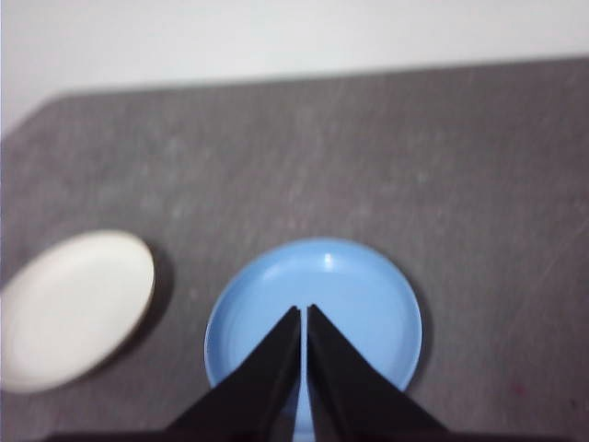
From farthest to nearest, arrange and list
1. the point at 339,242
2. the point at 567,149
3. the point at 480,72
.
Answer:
the point at 480,72 > the point at 567,149 > the point at 339,242

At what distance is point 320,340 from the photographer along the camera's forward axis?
0.097m

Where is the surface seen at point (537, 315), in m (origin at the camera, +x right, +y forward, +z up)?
(0.209, 0.372, -0.085)

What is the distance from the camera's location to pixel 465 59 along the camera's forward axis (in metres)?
0.681

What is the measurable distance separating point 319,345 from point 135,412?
362 millimetres

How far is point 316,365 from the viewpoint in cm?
9.7

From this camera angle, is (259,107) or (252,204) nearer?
(252,204)

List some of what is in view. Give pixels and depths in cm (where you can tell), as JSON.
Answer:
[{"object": "blue plate", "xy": [318, 304]}, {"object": "white plate", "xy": [73, 309], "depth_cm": 48.1}]

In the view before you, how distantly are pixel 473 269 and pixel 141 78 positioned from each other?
74.5 centimetres

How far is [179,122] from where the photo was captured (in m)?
0.733

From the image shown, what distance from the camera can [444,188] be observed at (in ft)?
1.636

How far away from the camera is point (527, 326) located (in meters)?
0.367

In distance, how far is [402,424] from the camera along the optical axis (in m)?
0.067

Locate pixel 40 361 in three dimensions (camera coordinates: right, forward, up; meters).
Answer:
(-0.277, 0.440, -0.150)

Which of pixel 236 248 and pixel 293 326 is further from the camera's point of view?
pixel 236 248

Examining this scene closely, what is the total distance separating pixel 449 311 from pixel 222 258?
0.258 m

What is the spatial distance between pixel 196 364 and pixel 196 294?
0.084m

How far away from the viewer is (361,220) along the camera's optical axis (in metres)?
0.491
